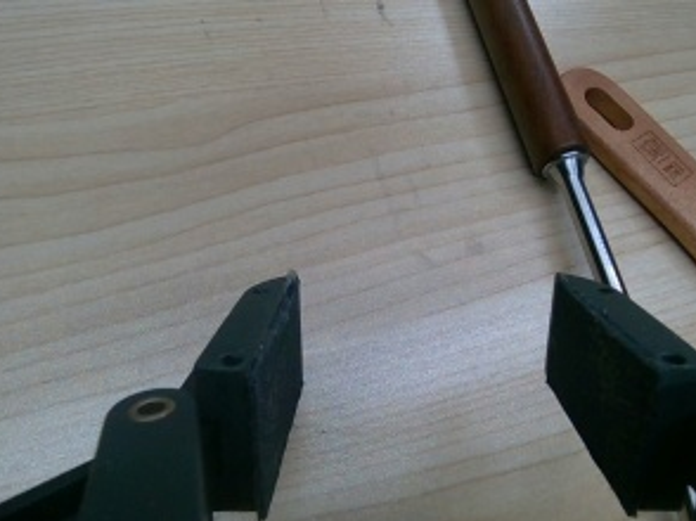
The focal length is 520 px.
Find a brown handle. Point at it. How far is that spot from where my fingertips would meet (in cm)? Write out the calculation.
Where the fingertips would meet: at (416, 318), depth: about 11.4 cm
Brown handle: at (543, 114), depth: about 15.9 cm
Forward = object depth - fingertip depth = 15.9 - 11.4 = 4.5 cm
Right of the fingertips: about 4.3 cm
Down from the fingertips: about -6.0 cm
Total distance = sqrt(forward^2 + right^2 + down^2) = sqrt(4.5^2 + 4.3^2 + (-6.0)^2) = 8.6 cm
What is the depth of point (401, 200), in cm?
15.7
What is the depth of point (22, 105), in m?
0.15
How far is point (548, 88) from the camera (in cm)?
16.2
